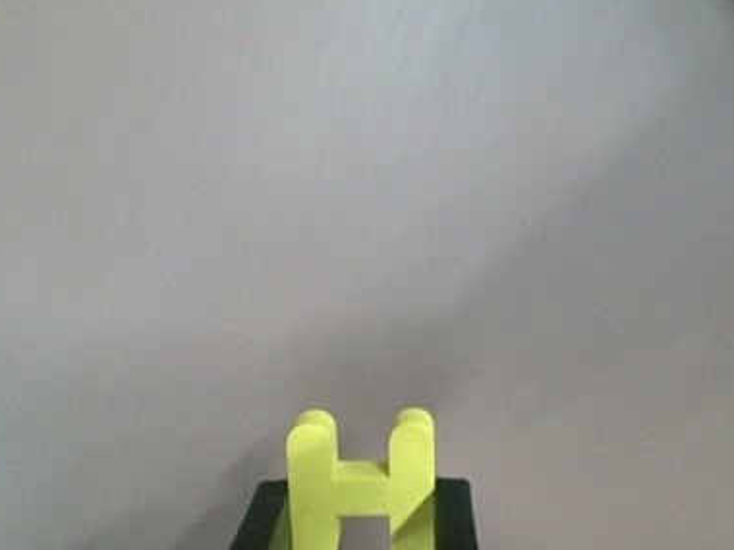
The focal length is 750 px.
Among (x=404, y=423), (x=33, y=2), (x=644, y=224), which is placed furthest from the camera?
(x=644, y=224)

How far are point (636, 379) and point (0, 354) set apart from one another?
0.580 feet

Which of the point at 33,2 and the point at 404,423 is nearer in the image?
the point at 404,423

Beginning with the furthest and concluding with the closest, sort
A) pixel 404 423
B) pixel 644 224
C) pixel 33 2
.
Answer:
pixel 644 224 → pixel 33 2 → pixel 404 423

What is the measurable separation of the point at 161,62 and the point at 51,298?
69 millimetres

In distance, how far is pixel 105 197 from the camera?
0.201m

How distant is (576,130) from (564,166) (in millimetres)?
11

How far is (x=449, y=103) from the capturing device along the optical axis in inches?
8.30

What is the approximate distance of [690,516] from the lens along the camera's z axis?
224mm

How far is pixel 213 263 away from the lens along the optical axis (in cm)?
20.5

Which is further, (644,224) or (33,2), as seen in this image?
(644,224)

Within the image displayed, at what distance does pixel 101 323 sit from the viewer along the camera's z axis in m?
0.202

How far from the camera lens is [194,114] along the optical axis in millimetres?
203

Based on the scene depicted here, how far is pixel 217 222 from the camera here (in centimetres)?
20.5

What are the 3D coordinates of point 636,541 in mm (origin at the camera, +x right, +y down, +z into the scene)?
(81, 80, 222)

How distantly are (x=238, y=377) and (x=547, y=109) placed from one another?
0.116 m

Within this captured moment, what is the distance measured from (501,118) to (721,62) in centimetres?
7.2

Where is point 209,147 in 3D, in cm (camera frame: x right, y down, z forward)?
(-4.2, -3.5, 20.4)

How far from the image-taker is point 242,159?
20.5 centimetres

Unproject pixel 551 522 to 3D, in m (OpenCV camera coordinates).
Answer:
(0.054, 0.072, 0.219)

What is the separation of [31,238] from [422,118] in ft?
0.358

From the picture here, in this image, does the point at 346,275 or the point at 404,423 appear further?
the point at 346,275

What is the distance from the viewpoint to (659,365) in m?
0.221
